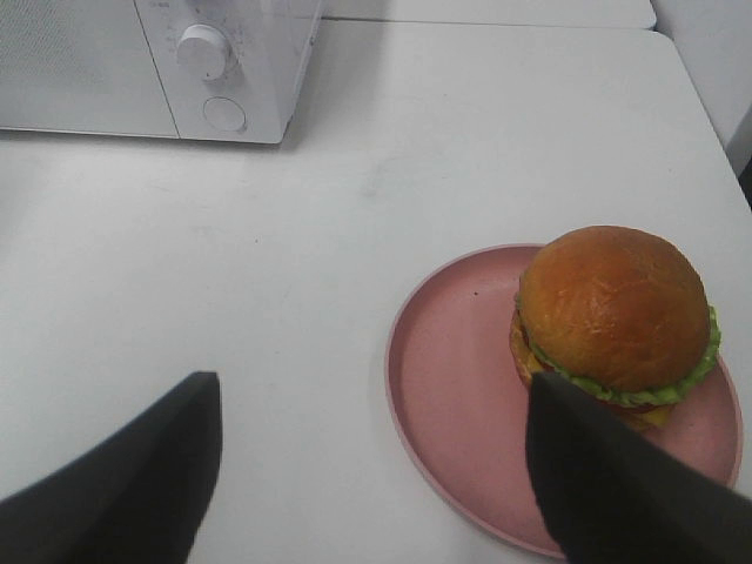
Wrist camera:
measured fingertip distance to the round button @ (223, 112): 16.8 inches
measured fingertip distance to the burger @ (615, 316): 7.6 inches
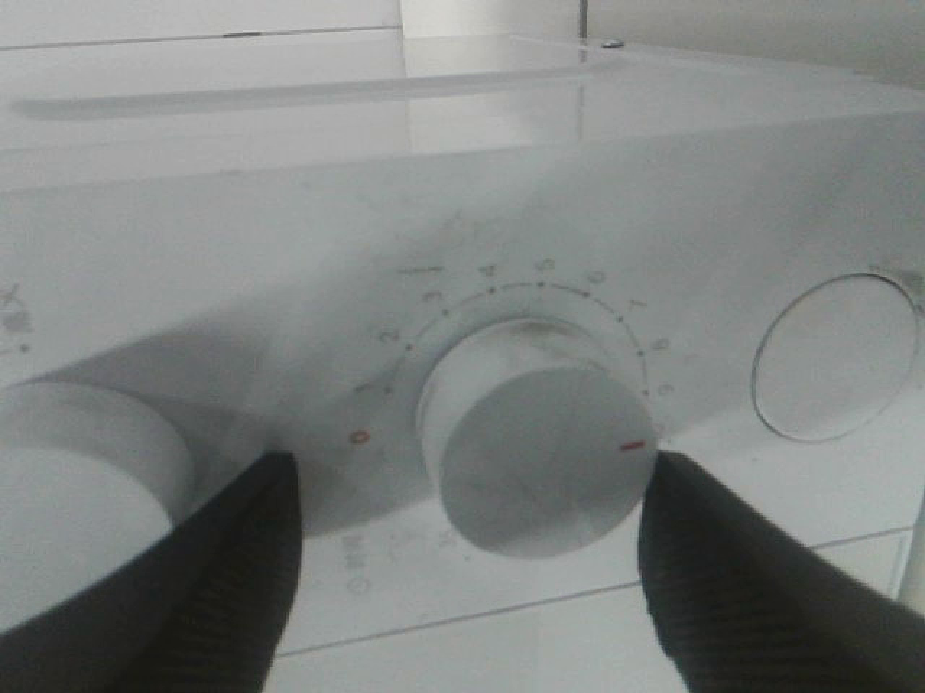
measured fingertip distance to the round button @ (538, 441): 0.8 inches
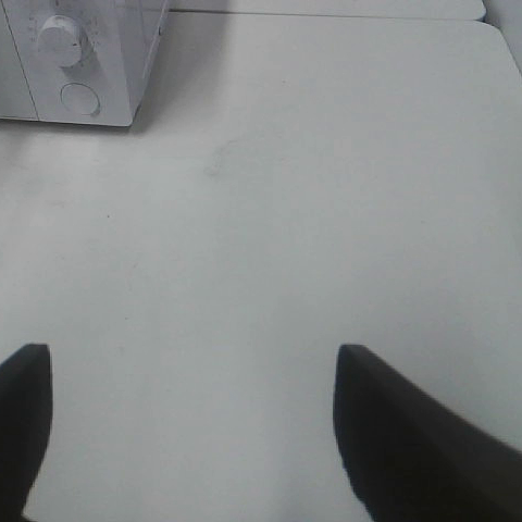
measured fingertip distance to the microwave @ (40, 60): 16.6 inches
